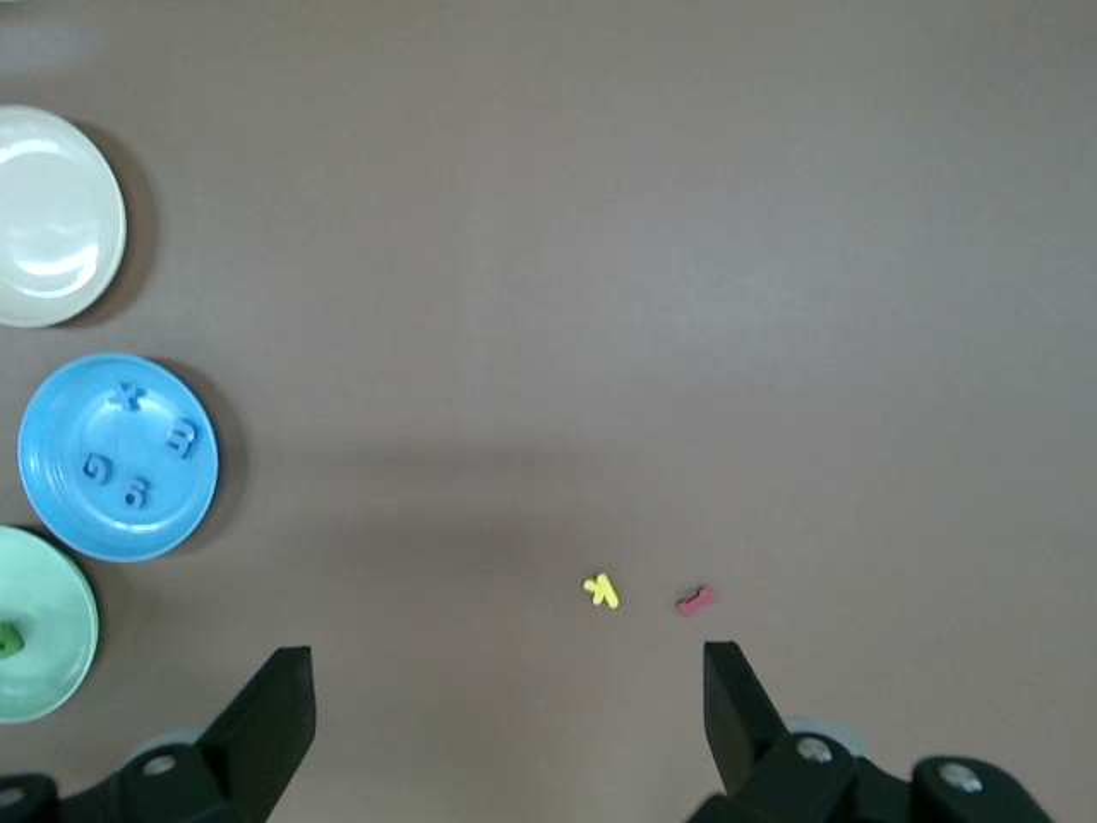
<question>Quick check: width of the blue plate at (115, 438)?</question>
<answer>19.1 centimetres</answer>
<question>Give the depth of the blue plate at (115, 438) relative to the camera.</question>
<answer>64.3 centimetres</answer>
